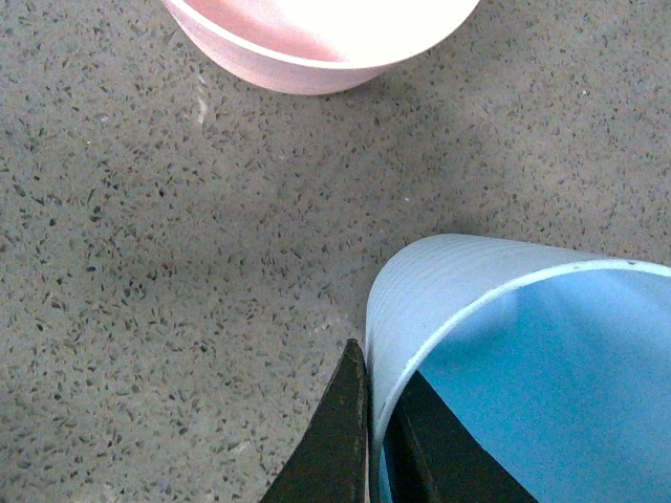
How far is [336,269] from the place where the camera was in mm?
154

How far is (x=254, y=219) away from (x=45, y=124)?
2.86 inches

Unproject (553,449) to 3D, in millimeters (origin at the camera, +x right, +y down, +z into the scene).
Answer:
(62, 55, 118)

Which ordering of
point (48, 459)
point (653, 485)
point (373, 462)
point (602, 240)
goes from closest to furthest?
point (373, 462)
point (653, 485)
point (48, 459)
point (602, 240)

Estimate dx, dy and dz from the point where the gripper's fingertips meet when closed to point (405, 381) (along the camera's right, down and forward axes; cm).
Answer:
(0.4, -0.1, -3.0)

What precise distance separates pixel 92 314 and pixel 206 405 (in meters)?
0.047

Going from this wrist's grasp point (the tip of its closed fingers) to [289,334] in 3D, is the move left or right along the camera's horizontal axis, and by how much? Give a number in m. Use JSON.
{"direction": "left", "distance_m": 0.024}

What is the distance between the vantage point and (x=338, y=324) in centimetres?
15.2

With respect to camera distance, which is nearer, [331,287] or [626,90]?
[331,287]

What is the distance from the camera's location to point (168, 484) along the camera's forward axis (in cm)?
13.4

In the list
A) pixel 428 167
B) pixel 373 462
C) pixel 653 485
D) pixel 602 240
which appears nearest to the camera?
pixel 373 462

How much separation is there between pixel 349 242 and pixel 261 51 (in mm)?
73

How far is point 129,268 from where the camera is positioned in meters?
0.136

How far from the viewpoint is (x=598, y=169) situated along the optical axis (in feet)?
0.619

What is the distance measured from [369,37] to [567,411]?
0.145m

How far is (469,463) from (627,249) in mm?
175

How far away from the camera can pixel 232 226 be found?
0.146m

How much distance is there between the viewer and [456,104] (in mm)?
172

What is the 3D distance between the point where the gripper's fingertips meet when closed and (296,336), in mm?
53

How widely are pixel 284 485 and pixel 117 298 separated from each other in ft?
0.331

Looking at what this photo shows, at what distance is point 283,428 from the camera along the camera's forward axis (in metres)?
0.145

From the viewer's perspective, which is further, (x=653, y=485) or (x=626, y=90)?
(x=626, y=90)

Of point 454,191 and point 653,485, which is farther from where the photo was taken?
point 454,191

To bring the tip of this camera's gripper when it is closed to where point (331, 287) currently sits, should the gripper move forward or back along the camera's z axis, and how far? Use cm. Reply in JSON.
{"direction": "forward", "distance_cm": 5.3}

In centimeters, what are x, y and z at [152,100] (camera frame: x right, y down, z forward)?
(-6.3, -5.4, 14.2)

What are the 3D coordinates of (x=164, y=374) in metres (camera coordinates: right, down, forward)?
(-0.056, 0.039, 0.137)

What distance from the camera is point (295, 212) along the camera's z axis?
0.497 ft
